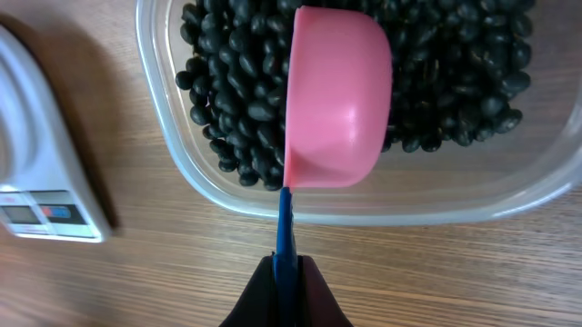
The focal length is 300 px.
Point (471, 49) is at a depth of 11.7 cm.
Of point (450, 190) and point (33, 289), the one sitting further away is point (33, 289).
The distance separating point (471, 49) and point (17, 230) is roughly 45.2 cm.
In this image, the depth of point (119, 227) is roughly 29.1 cm.
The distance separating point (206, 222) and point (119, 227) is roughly 11.0 cm.
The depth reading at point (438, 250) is 18.5 cm.
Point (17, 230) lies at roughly 33.1 cm from the camera.
